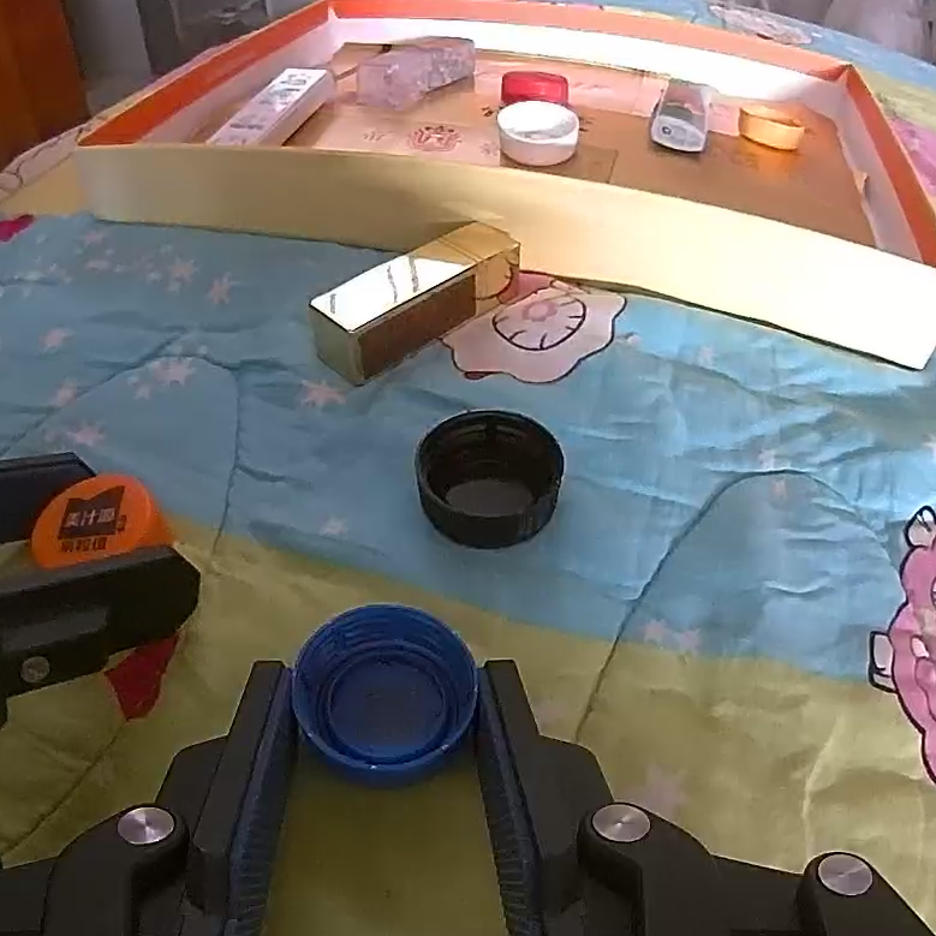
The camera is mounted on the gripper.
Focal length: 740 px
Camera-wise, the black cap at 490,477 or the gold box, which is closer? Reply in plain English. That would be the black cap.
What's the actual width across the black cap at 490,477, in millimetres? Reply in plain English. 30 mm, roughly.
Could you check which is nearer to the camera, the blue cap at 383,709 or the white cap at 535,133? Reply in plain English. The blue cap is closer to the camera.
How far is the shallow tray from me, looking through this camera, in millimetres? Reply in plain English. Maybe 197 mm.
